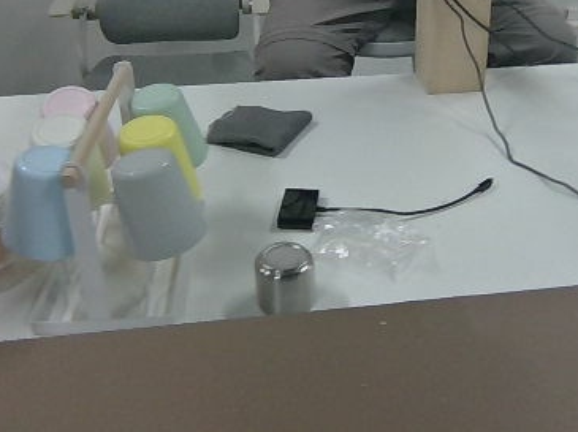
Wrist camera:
How broad is the cup @ [163, 222]?
1) 0.135 metres
2) 0.029 metres
3) 0.062 metres
3)
Okay, and how long is the cup @ [163, 222]?
1) 0.094 metres
2) 0.067 metres
1)
Camera distance of the cup @ [163, 222]?
1) 0.407 metres
2) 0.626 metres
2)
